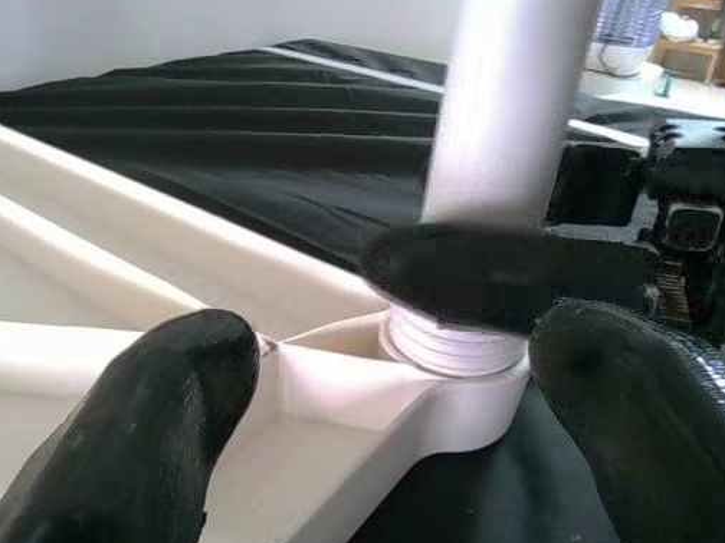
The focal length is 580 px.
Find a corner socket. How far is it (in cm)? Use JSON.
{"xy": [459, 367], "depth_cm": 18.2}
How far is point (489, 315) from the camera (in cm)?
15.1
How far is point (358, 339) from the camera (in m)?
0.201
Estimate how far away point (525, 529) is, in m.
0.179
